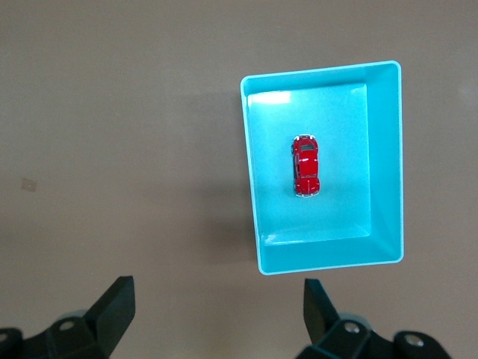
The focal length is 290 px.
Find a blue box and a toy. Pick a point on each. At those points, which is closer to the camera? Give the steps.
Blue box: at (347, 226), depth ≈ 56.6 cm
Toy: at (304, 146), depth ≈ 51.3 cm
Compare the depths: 51.3 < 56.6
Closer to the camera: toy
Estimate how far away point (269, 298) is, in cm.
59.0
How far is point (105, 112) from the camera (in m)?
0.538
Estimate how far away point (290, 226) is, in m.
0.568
